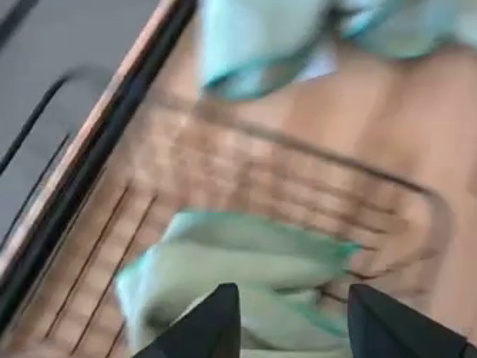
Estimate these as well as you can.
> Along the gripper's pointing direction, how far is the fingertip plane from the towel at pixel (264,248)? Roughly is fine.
Roughly 246 millimetres.
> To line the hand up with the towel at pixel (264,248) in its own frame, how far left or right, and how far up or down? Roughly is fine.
You'd move 2 millimetres to the left and 91 millimetres down.
